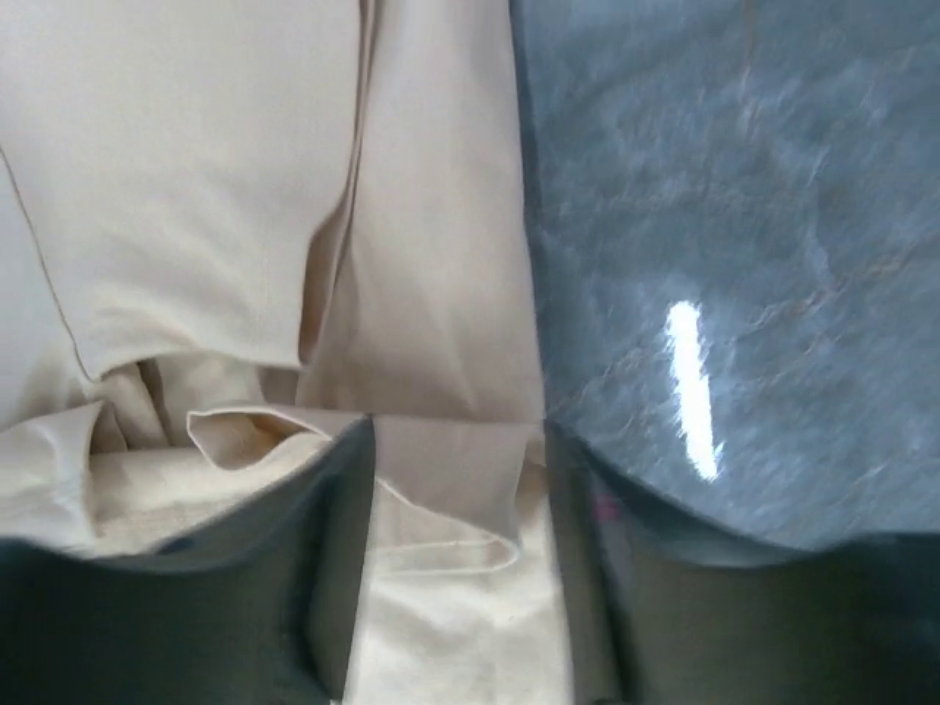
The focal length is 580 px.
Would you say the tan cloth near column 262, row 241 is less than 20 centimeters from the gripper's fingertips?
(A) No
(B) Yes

B

